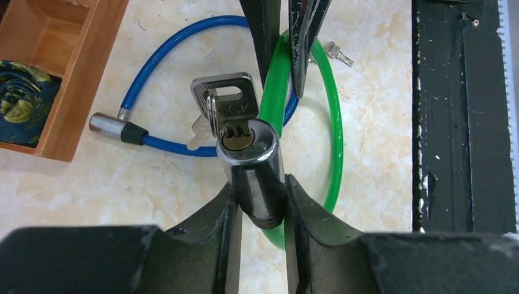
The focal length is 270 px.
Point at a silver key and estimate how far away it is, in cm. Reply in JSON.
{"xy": [332, 49], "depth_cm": 34.7}
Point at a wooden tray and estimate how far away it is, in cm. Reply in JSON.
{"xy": [58, 33], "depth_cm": 33.1}
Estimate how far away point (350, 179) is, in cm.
32.1
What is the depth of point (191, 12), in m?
0.349
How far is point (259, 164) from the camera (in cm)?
9.4
